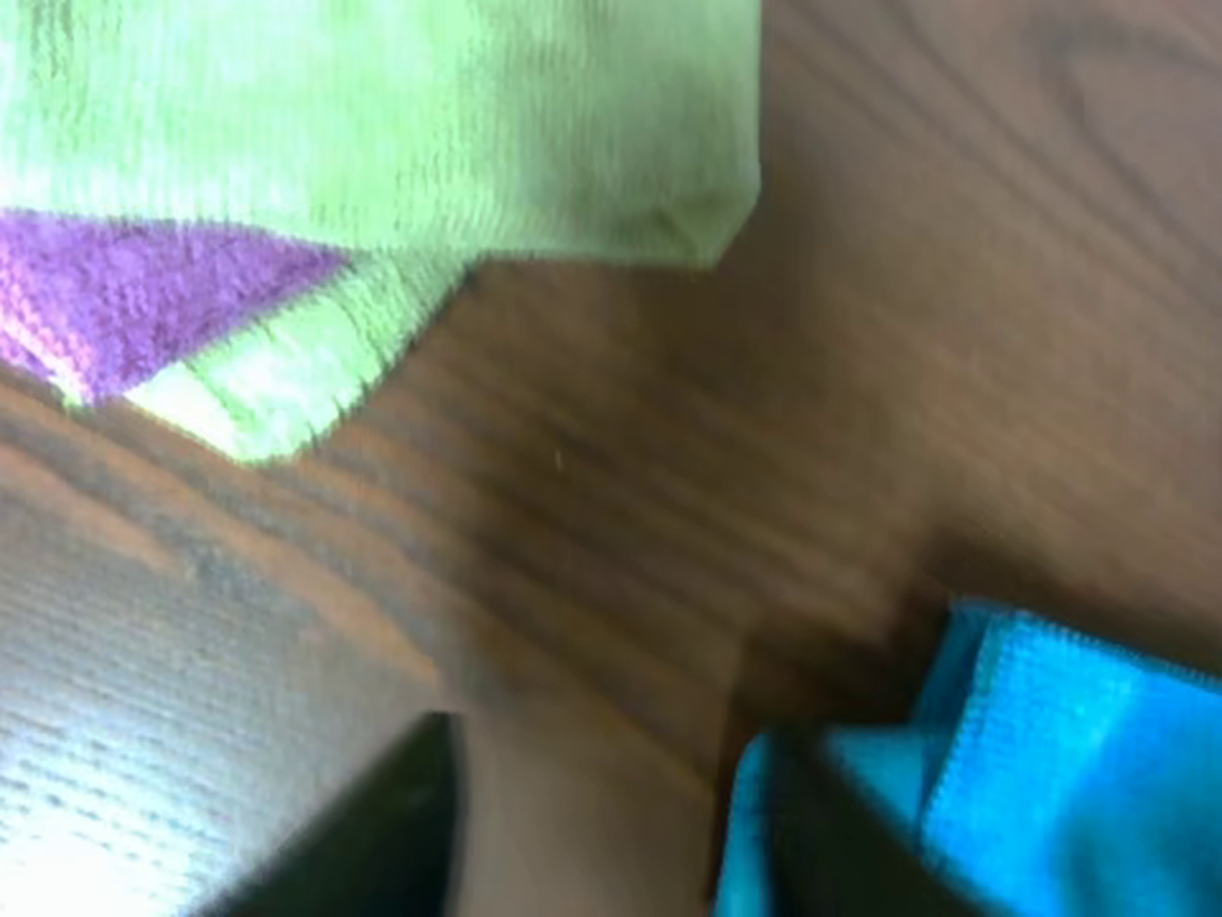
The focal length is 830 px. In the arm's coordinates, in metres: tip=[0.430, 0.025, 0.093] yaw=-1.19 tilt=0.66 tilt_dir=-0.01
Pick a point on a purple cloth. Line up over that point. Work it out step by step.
Purple cloth: at (90, 301)
Going straight down, the gripper lands at: (473, 664)
Offset right in the image: about -0.073 m
Offset up in the image: about 0.066 m
Image right, in the arm's axes = (cos(yaw), sin(yaw)) = (cos(-1.19), sin(-1.19)) = (0.372, -0.928)
Image up, in the arm's axes = (-sin(yaw), cos(yaw)) = (0.928, 0.372)
Move = offset right * image right + offset up * image up = -0.073 * (0.372, -0.928) + 0.066 * (0.928, 0.372) = (0.034, 0.092) m
Goal = tip + move = (0.430, 0.025) + (0.034, 0.092) = (0.464, 0.117) m
Length of the move = sqrt(0.034^2 + 0.092^2) = 0.098 m
Lined up before moving (within 0.02 m)? 0.098 >= 0.02, so no
